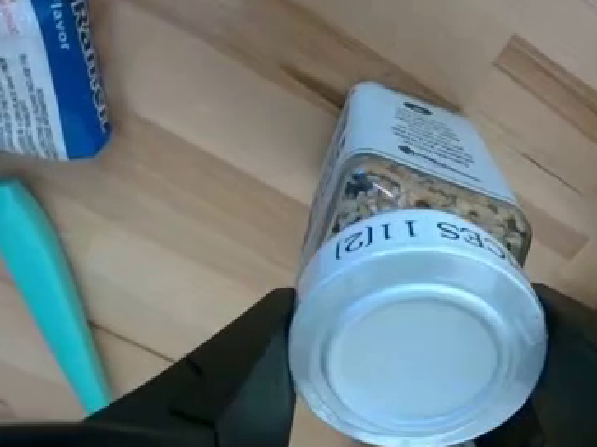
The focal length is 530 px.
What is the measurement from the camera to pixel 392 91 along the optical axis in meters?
0.17

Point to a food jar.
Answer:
[421,286]

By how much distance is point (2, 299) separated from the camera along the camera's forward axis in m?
0.23

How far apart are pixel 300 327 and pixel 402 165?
1.60 inches

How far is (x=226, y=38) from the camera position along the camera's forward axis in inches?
6.87

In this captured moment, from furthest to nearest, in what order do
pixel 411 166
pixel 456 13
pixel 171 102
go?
1. pixel 171 102
2. pixel 456 13
3. pixel 411 166

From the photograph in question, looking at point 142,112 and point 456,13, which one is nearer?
point 456,13

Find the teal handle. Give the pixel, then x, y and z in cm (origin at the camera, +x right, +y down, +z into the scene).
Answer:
(35, 286), at (-9.7, 2.4, 21.4)

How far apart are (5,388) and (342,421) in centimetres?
21.6

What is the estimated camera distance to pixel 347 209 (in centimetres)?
10.4

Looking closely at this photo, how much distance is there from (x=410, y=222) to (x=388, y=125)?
1.95 inches

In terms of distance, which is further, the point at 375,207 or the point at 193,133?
the point at 193,133

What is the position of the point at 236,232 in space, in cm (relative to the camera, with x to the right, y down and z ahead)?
(-2.3, 0.3, 20.7)

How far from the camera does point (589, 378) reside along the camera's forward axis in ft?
0.26

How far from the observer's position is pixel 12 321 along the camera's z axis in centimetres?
23.9

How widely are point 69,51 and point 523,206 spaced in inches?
6.06

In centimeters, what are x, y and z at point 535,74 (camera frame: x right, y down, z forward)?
(7.7, -4.9, 16.5)

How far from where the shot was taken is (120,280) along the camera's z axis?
0.22 metres

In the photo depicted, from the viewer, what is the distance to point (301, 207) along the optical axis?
0.20 metres
